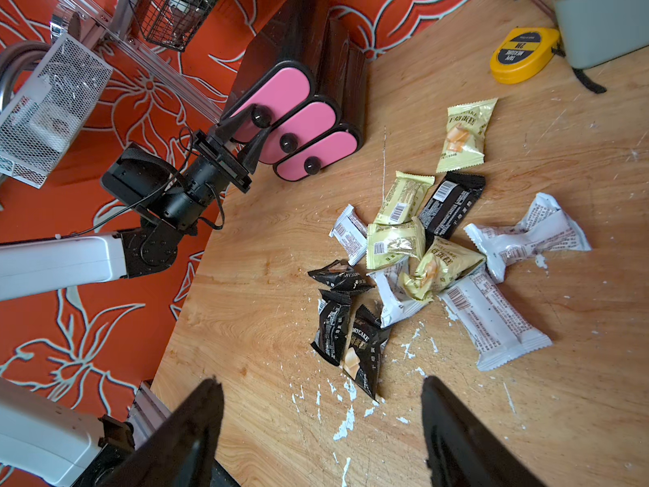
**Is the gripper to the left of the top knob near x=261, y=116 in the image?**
No

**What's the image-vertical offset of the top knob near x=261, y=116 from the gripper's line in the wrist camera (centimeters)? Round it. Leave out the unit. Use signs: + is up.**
6

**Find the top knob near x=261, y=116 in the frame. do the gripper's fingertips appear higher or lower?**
Lower

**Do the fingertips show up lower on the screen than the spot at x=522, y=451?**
No

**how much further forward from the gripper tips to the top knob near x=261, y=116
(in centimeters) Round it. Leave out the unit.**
38

